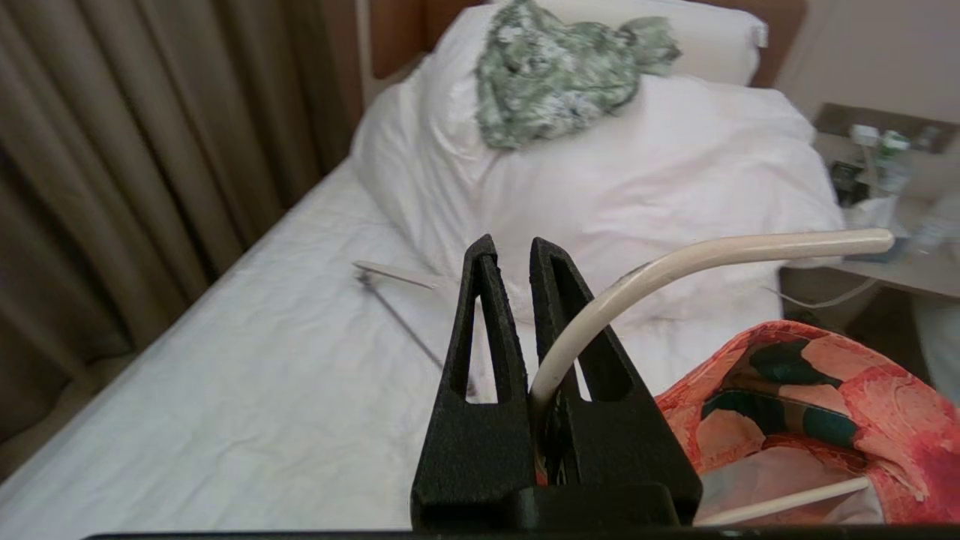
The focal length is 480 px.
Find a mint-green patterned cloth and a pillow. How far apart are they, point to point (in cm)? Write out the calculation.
Mint-green patterned cloth: pixel (558, 70), depth ≈ 91.9 cm
Pillow: pixel (718, 32), depth ≈ 119.5 cm
Difference in the image plane ≈ 48.9 cm
Depth difference = 119.5 - 91.9 = 27.6 cm
Straight-line distance = sqrt(difference in the image plane^2 + depth difference^2) = sqrt(48.9^2 + 27.6^2) = 56.2 cm
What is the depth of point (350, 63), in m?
1.82
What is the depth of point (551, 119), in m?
0.88
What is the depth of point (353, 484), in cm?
76.8
